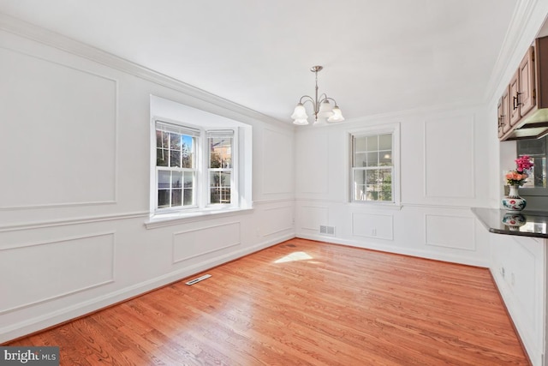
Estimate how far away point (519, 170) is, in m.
2.285
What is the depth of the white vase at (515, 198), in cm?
233.4
